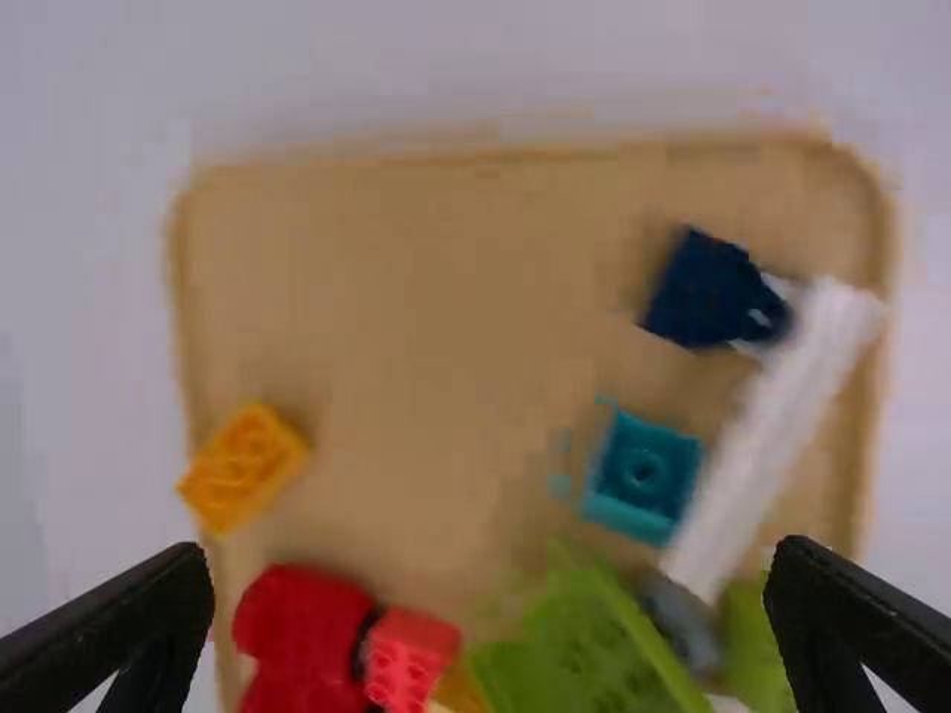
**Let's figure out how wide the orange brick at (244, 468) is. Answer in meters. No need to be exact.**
That'd be about 0.04 meters.

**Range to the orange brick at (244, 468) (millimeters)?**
Close to 247 millimeters.

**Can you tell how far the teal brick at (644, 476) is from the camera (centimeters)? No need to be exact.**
The camera is 19 centimeters from the teal brick at (644, 476).

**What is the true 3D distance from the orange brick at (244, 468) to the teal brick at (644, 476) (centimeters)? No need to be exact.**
Close to 17 centimeters.

